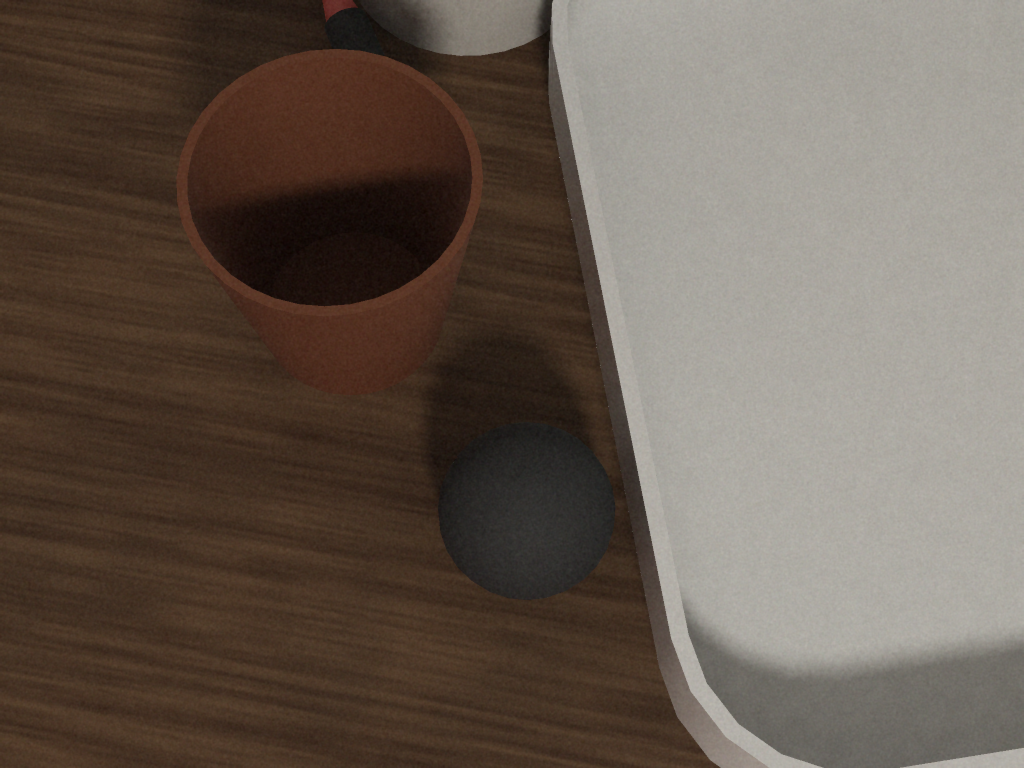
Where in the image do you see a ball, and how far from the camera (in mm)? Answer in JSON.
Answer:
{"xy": [526, 511], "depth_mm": 462}

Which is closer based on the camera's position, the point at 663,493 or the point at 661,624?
the point at 661,624

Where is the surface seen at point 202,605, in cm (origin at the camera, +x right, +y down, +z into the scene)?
(-9.4, 6.7, 50.2)

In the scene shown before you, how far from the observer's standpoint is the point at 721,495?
51.5cm

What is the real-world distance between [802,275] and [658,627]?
13.3cm

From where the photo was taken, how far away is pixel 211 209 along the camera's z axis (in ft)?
1.578

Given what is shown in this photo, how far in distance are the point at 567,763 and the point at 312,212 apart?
191 mm

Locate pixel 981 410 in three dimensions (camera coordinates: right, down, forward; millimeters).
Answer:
(150, 8, 527)

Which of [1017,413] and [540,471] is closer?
[540,471]

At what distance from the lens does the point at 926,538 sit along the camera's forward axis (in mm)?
510

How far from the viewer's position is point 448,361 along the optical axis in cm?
53.5

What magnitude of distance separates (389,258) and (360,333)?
0.084 m

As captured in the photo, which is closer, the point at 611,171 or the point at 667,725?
the point at 667,725

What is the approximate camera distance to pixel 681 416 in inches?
20.67

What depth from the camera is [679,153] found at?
56.2 centimetres

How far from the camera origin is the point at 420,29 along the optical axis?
57.1 cm

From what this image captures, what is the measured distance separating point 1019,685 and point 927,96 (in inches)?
8.09

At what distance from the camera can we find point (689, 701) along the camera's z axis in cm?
46.7
